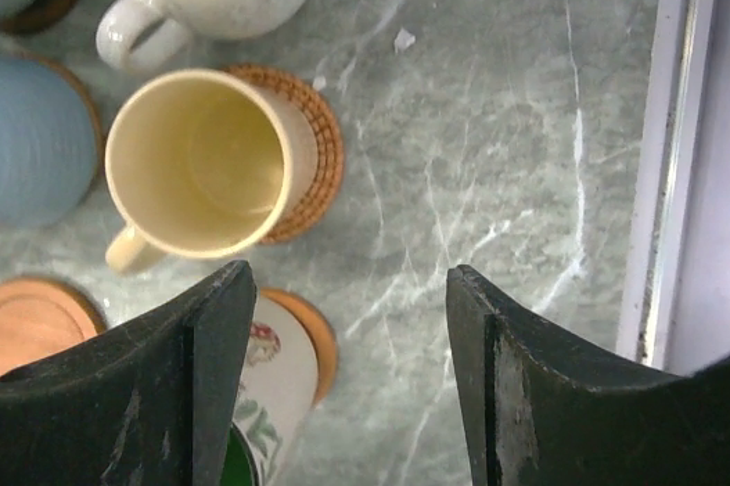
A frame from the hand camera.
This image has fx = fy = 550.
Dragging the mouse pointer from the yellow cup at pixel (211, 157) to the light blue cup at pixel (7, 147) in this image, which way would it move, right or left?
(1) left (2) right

1

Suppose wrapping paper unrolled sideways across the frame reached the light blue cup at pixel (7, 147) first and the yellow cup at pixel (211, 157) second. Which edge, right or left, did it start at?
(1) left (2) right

1

